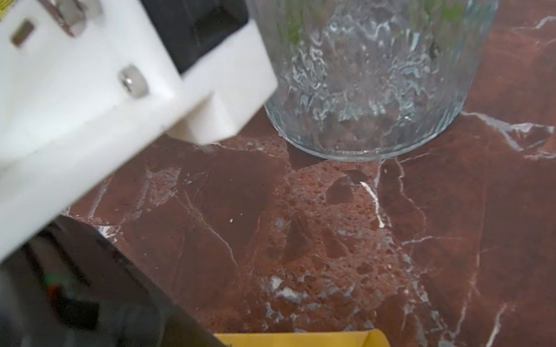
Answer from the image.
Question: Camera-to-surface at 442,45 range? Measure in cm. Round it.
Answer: 15 centimeters

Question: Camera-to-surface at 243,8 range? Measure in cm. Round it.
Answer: 10 centimeters

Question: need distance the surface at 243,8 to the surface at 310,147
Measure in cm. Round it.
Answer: 11 centimeters

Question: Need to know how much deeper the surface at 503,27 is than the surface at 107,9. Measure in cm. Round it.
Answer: 15 centimeters

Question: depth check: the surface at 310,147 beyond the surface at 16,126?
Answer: Yes

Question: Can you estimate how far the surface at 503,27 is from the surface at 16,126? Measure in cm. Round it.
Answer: 27 centimeters

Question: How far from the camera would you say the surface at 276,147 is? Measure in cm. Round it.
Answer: 21 centimeters

